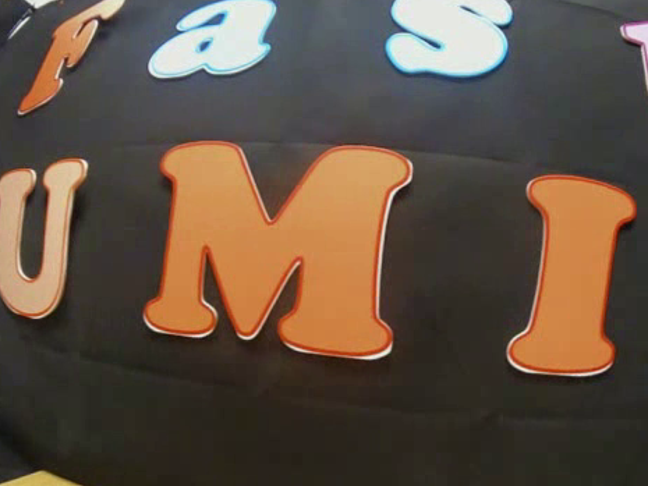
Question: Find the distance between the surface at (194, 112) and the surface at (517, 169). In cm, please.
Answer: 48.4

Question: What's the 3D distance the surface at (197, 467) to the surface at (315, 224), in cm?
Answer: 44.4

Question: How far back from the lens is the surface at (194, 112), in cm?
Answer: 65.9

